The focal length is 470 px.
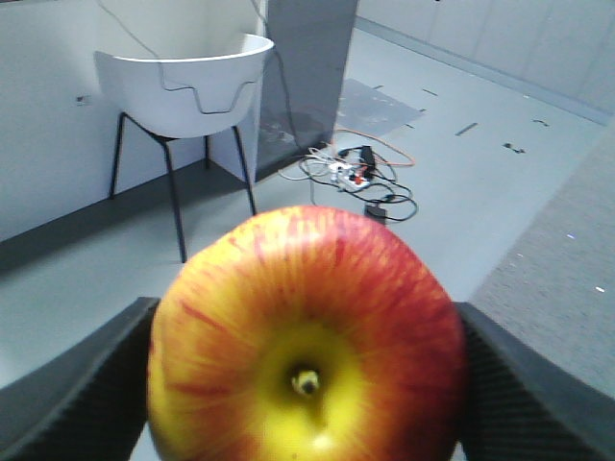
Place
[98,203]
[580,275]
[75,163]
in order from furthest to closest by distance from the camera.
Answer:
[98,203] → [75,163] → [580,275]

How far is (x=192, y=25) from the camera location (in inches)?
73.33

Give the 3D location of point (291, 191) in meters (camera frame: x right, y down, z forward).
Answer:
(-0.069, -0.115, 2.219)

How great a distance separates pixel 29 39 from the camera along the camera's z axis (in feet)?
4.60

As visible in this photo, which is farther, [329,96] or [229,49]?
[329,96]

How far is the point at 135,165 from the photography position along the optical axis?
2.01 metres

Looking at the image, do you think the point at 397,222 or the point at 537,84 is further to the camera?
the point at 537,84

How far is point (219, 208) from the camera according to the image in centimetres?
205.0

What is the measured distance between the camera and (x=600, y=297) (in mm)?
709

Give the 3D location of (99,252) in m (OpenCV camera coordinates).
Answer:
(-0.761, 0.133, 1.755)

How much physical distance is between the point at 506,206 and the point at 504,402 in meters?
2.47

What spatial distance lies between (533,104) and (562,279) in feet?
10.15

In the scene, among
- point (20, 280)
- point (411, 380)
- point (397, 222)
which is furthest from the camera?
point (397, 222)

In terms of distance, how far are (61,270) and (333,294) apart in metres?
1.79

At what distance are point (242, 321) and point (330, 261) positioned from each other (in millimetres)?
21

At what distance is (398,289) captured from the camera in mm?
97

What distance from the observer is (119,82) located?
147.1 centimetres

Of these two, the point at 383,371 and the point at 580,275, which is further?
the point at 580,275

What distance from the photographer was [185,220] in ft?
6.44

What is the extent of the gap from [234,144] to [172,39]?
19.63 inches

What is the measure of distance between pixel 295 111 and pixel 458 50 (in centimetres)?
213.5

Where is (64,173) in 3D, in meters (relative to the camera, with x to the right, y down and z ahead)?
(-0.891, -0.159, 1.763)

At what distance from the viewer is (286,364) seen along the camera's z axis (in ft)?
0.31
